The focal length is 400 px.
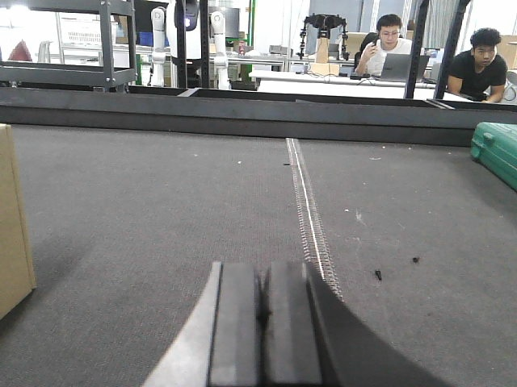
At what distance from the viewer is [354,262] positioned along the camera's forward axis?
44.5 cm

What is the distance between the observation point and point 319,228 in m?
0.52

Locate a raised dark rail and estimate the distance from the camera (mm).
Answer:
[243,113], 979 mm

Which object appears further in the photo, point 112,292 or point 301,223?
point 301,223

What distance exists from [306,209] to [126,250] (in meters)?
0.26

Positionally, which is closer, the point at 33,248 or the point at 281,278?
the point at 281,278

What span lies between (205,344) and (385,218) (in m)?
0.52

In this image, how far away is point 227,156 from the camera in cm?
81.9

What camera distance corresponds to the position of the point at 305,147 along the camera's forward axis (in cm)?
93.6

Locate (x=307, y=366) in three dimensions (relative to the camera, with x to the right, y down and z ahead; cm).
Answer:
(0.9, 3.5, 7.6)

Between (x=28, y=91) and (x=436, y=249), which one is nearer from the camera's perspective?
(x=436, y=249)

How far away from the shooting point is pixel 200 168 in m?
0.74

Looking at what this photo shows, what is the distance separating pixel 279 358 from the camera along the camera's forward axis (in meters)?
0.08

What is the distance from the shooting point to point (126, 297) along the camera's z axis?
0.36m

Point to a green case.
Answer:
[497,148]

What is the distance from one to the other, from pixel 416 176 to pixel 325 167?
16.8 centimetres

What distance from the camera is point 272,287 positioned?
0.10 meters

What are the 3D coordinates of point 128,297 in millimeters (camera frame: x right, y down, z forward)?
(-117, 107, 364)
